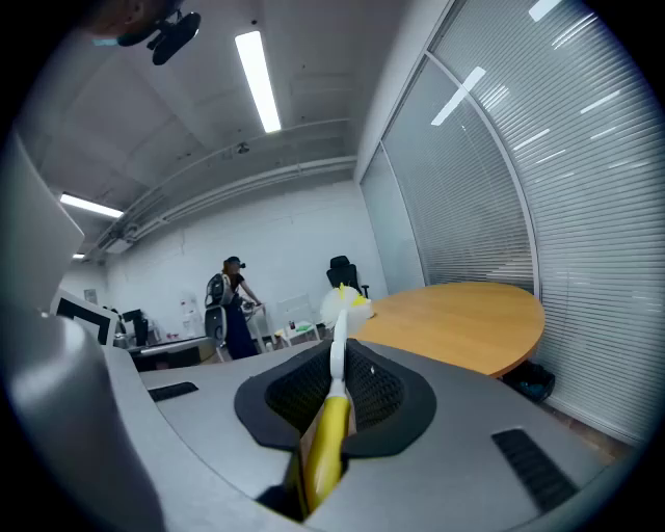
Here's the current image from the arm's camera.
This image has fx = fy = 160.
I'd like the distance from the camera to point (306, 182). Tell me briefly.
Approximately 9.3 ft.
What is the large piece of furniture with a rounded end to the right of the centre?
It is a wooden-topped table.
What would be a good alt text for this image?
Fisheye view of an office from a gripper holding a yellow and white tool, with a person standing in the background.
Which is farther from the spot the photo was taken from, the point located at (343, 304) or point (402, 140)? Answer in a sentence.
Point (402, 140), it's more distant.
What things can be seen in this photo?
There is a gripper holding a yellow and white tool, a wooden table, a person in a cap, office chairs, a monitor, glass panels with blinds, and ceiling lights.
